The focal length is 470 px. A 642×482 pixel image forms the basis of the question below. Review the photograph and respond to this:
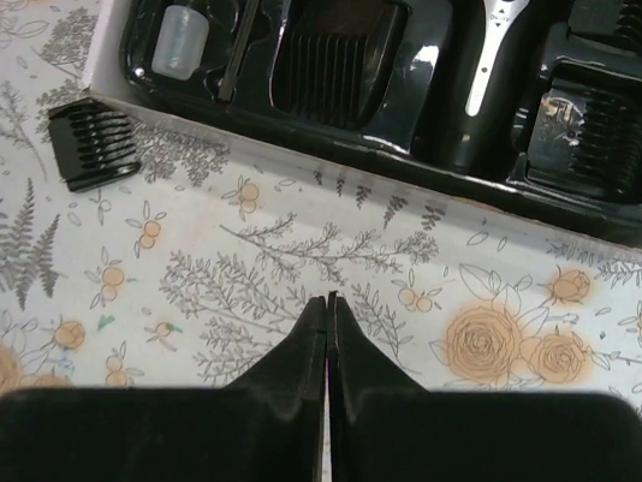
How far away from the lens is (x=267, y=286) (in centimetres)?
26.7

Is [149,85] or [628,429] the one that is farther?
[149,85]

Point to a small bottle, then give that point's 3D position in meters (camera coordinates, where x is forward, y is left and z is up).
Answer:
(178, 41), at (0.219, 0.066, 0.092)

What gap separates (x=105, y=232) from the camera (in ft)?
0.91

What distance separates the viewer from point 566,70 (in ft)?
0.67

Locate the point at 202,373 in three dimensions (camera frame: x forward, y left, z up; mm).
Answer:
(272, 68, -76)

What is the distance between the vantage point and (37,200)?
282mm

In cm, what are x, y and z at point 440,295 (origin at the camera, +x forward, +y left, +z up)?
(25.7, -6.6, -3.0)

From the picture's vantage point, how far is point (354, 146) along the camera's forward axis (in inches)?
8.16

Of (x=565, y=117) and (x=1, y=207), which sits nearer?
(x=565, y=117)

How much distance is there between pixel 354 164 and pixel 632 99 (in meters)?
0.13

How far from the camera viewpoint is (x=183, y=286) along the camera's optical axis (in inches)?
10.74

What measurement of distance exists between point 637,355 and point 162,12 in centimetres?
29.6

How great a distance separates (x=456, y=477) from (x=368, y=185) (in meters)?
0.24

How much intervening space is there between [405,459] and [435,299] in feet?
0.77

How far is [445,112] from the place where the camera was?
216mm

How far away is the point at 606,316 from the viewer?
0.25 meters

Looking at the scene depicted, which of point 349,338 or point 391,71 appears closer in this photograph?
point 349,338
